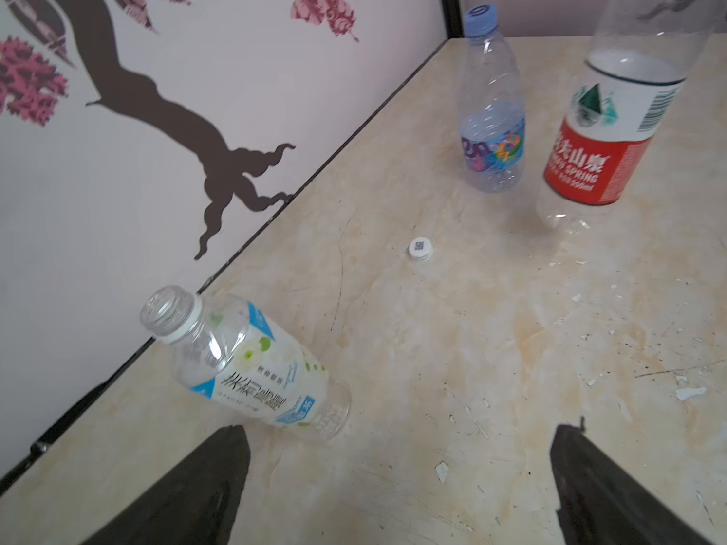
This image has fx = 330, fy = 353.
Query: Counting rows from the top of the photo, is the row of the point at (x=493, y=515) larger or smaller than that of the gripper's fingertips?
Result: The row number is larger for the point at (x=493, y=515).
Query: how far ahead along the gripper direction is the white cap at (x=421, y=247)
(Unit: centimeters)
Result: About 31.6 cm along the axis.
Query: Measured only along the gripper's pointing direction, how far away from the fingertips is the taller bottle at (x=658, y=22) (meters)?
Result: I'd say 0.171 m.
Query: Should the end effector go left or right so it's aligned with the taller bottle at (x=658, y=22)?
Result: For the taller bottle at (x=658, y=22), it's right.
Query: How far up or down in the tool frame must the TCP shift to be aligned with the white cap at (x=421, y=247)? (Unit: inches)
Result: You'd move 3.4 in down.
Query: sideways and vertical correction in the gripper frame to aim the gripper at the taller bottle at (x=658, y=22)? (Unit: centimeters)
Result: Shift 15.9 cm right and 11.9 cm up.
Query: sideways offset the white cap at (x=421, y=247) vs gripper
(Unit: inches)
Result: Probably 1.5 in right.
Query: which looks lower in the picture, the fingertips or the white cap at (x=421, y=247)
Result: In the picture, the fingertips appear lower than the white cap at (x=421, y=247).
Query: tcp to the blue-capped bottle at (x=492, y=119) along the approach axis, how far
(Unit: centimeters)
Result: 33.0 cm or so.
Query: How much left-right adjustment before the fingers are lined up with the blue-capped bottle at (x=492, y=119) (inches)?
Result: Maybe 4.5 in right.
